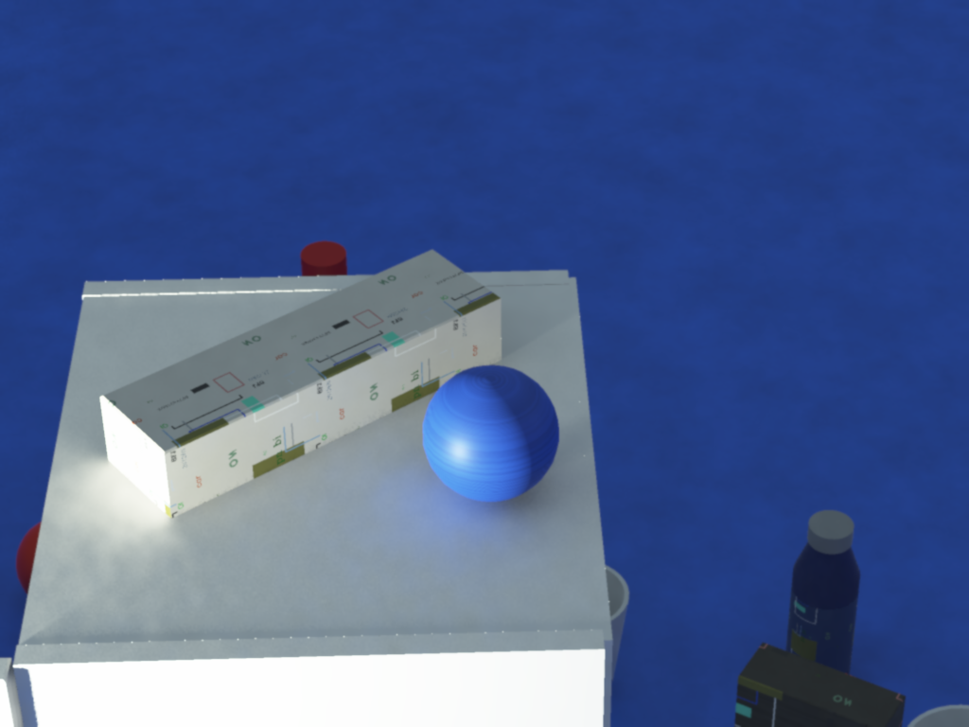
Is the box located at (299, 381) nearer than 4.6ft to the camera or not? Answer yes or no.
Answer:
yes
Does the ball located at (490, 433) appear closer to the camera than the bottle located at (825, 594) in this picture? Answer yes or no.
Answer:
yes
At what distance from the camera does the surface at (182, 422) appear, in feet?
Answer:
3.3ft
